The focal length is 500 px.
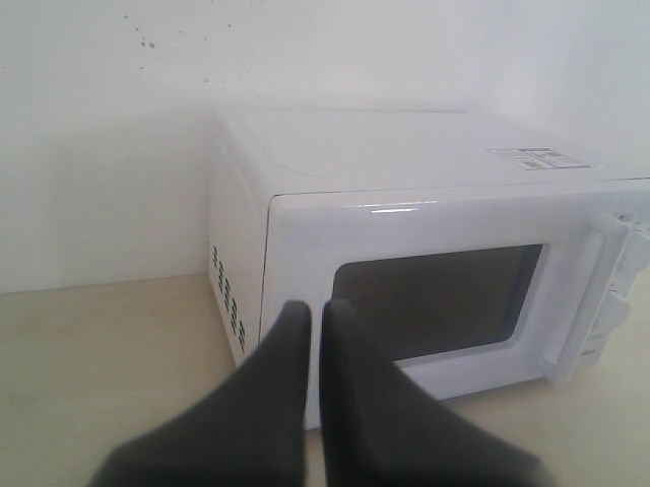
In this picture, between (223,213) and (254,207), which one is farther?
(223,213)

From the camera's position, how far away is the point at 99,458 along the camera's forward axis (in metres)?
0.45

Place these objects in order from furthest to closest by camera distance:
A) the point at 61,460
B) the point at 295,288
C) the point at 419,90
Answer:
the point at 419,90 → the point at 61,460 → the point at 295,288

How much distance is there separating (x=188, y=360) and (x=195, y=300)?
0.11 meters

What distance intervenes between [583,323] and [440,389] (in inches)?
6.38

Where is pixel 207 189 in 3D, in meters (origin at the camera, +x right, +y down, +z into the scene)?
(-0.150, -0.041, 0.648)

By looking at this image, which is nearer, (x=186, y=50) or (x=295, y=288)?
(x=295, y=288)

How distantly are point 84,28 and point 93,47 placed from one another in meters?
0.02

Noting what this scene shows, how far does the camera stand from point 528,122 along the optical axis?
784 mm

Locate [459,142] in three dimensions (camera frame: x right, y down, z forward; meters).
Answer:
(0.155, -0.089, 0.570)

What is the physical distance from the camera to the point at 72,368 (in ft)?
1.76

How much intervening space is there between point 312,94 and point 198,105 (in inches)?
5.62

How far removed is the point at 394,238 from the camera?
1.337 feet

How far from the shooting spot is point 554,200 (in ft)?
1.50

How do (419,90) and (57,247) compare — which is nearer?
(57,247)

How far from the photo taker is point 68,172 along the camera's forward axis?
1.907 ft

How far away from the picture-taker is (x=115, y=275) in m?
0.66

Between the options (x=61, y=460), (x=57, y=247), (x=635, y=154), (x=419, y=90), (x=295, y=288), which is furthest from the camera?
(x=635, y=154)

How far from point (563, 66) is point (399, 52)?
0.28 metres

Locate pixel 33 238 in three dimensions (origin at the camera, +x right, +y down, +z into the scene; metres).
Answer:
(-0.347, 0.022, 0.603)

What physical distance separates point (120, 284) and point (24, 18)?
34.0 cm

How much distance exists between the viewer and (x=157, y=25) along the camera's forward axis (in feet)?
1.78

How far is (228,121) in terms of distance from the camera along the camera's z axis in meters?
0.55
